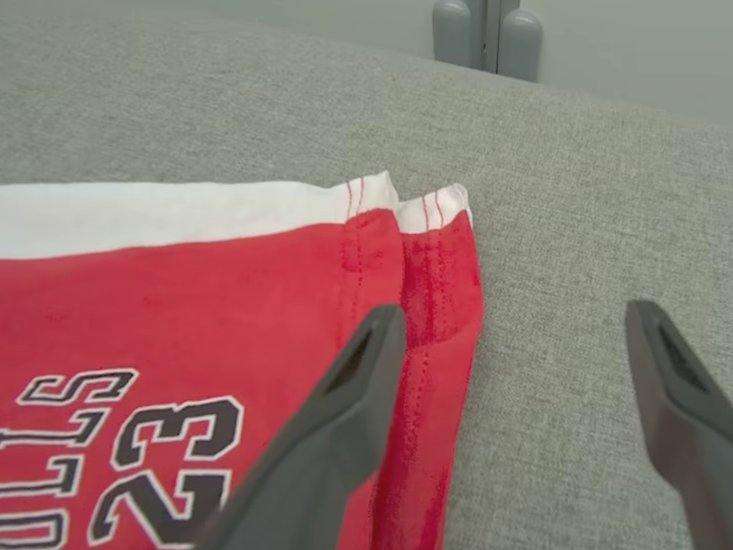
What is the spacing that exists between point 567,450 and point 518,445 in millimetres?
13

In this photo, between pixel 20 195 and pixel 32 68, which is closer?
pixel 20 195

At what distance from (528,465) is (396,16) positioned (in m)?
0.511

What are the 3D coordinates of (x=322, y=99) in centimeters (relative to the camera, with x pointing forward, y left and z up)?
(24.6, 1.8, 7.5)

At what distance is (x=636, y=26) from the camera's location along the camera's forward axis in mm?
448

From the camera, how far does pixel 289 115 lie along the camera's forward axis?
240mm

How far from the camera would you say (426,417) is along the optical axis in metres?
0.146

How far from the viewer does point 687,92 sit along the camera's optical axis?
0.473 meters

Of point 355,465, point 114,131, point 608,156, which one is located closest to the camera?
point 355,465

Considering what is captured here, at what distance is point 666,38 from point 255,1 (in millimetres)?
415

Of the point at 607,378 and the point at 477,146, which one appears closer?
the point at 607,378

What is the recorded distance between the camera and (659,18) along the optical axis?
17.11 inches

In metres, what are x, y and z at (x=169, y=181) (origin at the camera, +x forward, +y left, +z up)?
(0.218, 0.069, 0.034)

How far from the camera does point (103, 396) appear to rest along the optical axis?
0.525 feet

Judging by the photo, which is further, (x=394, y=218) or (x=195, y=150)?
(x=195, y=150)

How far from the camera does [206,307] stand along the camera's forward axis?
0.564 feet

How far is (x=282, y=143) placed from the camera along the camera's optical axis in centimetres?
22.8

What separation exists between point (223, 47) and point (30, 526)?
21.4cm

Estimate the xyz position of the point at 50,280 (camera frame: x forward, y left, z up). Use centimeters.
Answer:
(18.4, 9.1, -0.2)

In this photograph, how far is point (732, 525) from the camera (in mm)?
57

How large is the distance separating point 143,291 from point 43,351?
0.029 metres

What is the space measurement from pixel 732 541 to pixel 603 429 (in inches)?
3.61

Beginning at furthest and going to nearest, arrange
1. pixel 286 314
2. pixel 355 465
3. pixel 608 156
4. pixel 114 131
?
pixel 114 131 > pixel 608 156 > pixel 286 314 > pixel 355 465
